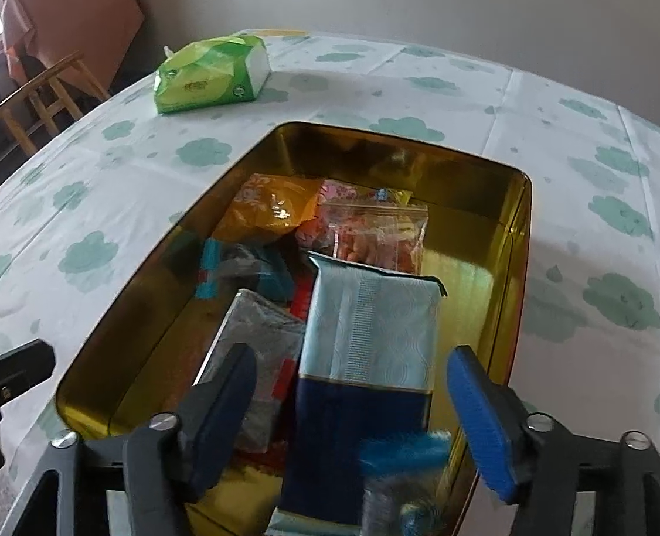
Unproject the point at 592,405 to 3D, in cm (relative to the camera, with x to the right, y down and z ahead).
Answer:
(14.0, 7.6, 14.6)

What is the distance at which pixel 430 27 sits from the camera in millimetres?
961

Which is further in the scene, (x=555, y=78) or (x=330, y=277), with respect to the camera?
(x=555, y=78)

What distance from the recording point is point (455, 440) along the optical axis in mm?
150

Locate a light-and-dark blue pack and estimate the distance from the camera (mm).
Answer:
[365,375], 135 mm

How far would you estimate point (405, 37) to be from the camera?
103.6 cm

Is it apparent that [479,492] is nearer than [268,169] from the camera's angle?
Yes

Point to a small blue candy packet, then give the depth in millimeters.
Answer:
(400, 497), 110 millimeters

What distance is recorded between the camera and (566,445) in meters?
0.059

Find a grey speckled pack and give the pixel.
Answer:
(261,357)

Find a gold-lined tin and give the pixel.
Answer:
(514,234)

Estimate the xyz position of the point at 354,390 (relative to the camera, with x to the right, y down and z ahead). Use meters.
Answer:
(0.009, 0.047, 0.133)

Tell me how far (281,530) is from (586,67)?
48.14 inches

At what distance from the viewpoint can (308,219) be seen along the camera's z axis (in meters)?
0.196

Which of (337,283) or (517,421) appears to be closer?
(517,421)

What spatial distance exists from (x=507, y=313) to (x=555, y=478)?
0.365ft

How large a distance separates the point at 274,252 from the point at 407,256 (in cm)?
7.7

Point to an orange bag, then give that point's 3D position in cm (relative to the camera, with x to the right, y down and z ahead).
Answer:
(272, 205), at (-3.4, -3.7, 20.9)

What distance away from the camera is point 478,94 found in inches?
14.14

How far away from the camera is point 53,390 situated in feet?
0.584

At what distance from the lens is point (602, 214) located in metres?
0.229

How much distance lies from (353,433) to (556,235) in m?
0.198
